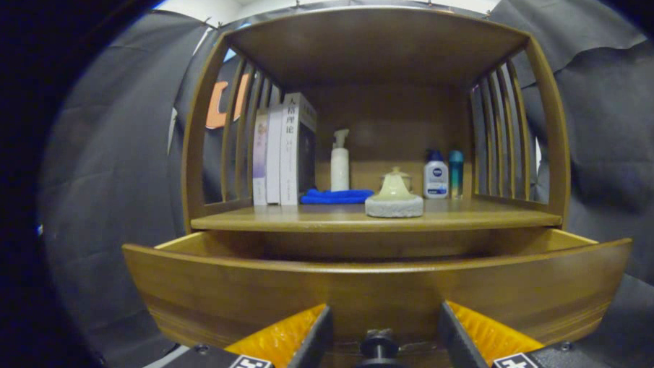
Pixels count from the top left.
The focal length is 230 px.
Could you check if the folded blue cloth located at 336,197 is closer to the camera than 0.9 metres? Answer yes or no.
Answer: yes
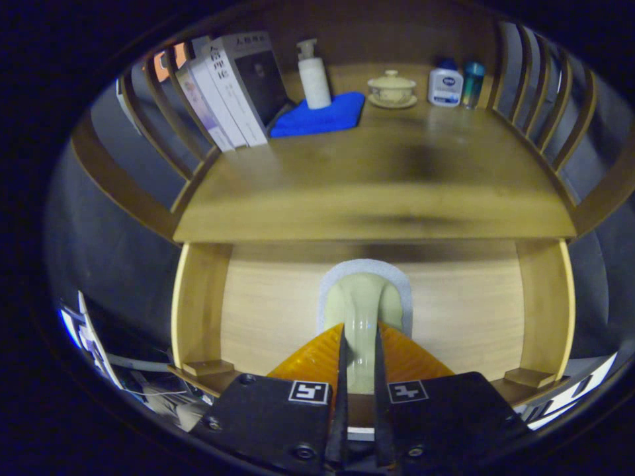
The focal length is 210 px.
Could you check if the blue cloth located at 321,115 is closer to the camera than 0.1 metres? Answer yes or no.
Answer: no
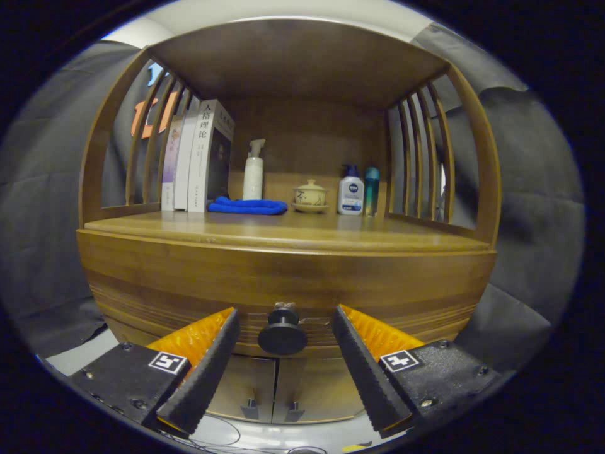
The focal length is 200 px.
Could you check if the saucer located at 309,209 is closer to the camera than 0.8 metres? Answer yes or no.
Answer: yes
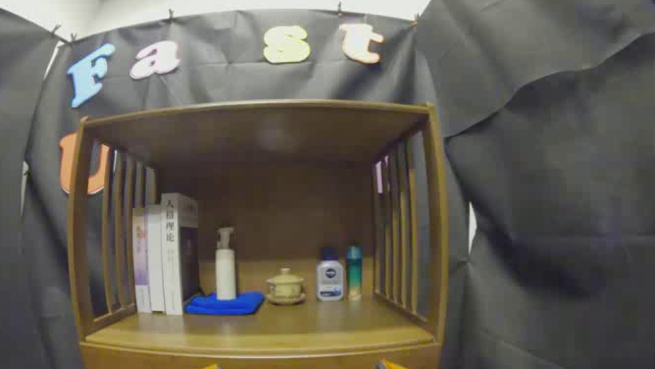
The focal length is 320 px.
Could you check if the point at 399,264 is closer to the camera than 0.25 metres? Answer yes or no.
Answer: no
